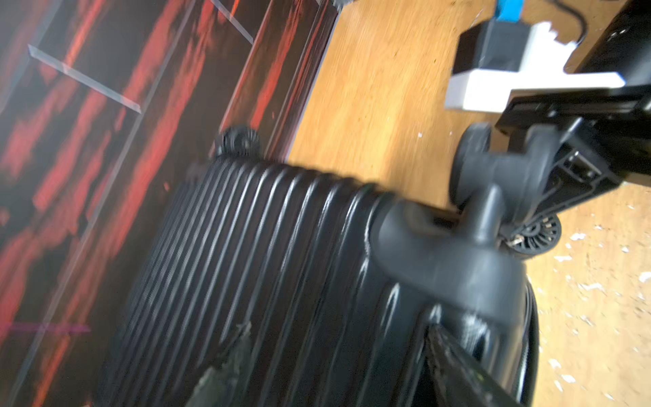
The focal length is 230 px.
Tell me whether the point at (109, 296) is closer to the camera than the point at (227, 163). No.
Is the point at (248, 69) in excess of 700 millimetres from the lens? No.
camera to the point at (372, 55) distance pls
Roughly is fine. Reply in plain English. It's roughly 471 millimetres from the lens.
So how far away from us is the point at (189, 371) in this picture? Roughly is fine. Reply in plain English. Roughly 184 millimetres.
From this vantage point, how far off is the point at (555, 344)? Roughly is fine. Reply in plain English. Maybe 215 millimetres.
Say how far the point at (555, 344) is from the point at (372, 55). Roughly is fine. Reply in plain English. 500 millimetres or so.
Is the point at (477, 201) at less than 150 millimetres from the camera? Yes.
Based on this photo, what's the distance between the point at (109, 296) and the point at (189, 371)? Roughly is fine. Reply in plain English. Close to 308 millimetres.
